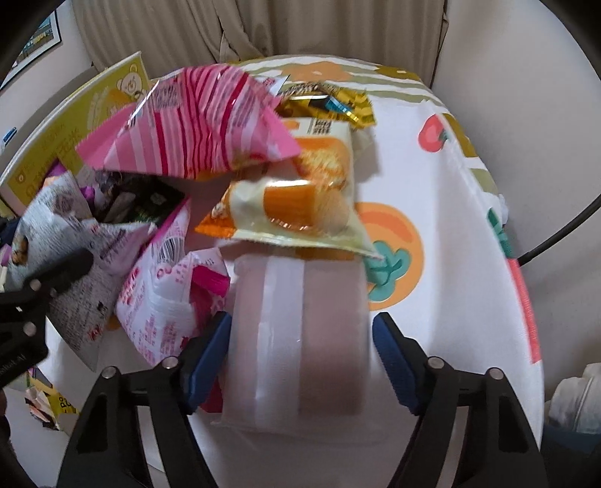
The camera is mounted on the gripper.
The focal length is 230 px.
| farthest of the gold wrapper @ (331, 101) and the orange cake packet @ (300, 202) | The gold wrapper. |
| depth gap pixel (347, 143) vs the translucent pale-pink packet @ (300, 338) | 0.030 metres. |
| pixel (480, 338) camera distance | 0.087 metres. |
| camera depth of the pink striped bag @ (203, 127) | 0.091 metres. |
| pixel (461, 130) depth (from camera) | 0.475 metres. |
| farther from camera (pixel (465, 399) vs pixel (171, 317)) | Pixel (171, 317). |
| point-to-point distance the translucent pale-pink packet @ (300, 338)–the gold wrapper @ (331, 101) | 0.163 metres. |
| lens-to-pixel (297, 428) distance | 0.074 metres. |
